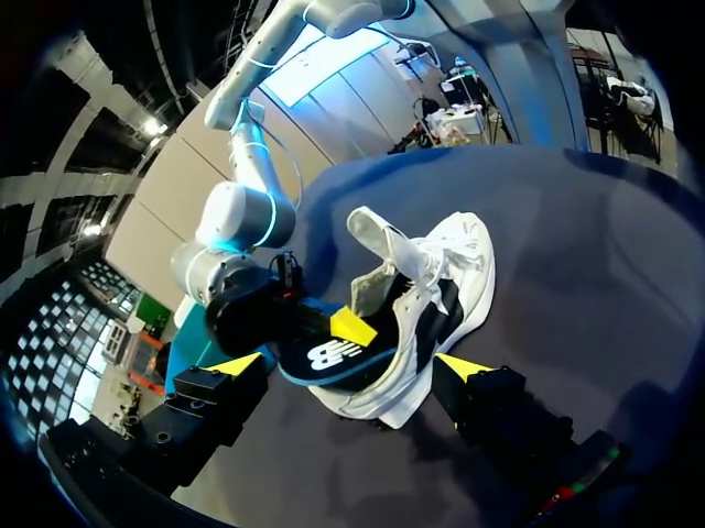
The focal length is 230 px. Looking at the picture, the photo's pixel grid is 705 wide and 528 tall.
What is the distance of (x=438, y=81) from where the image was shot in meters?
1.89

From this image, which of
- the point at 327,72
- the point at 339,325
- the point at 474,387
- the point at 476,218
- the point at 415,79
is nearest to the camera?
the point at 474,387

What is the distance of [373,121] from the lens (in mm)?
2191

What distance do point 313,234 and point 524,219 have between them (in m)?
0.53

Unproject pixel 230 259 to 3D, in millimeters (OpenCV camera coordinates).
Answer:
(-157, -14, 278)

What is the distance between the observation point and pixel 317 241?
0.61 metres

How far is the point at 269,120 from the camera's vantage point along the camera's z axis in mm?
1714

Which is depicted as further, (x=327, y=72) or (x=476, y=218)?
(x=327, y=72)

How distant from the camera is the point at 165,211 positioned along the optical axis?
5.657 feet

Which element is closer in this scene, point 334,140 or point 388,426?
point 388,426

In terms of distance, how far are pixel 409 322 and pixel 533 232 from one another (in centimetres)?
22.7

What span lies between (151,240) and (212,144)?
3.848ft

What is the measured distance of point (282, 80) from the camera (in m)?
1.39

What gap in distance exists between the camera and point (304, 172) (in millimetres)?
2080

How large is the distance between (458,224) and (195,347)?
0.83m

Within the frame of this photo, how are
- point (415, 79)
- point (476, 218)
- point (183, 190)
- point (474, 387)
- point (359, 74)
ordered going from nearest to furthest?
1. point (474, 387)
2. point (476, 218)
3. point (183, 190)
4. point (359, 74)
5. point (415, 79)

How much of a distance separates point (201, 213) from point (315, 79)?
1.62 meters

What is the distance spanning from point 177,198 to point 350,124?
6.228 feet

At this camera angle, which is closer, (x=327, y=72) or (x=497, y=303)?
(x=497, y=303)

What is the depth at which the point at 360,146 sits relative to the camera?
2235mm

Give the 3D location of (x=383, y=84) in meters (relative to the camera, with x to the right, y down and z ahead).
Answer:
(0.388, -2.157, 2.053)

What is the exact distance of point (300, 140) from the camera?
75.57 inches

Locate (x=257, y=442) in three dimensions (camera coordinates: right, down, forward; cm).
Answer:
(-17.2, 32.0, 31.6)
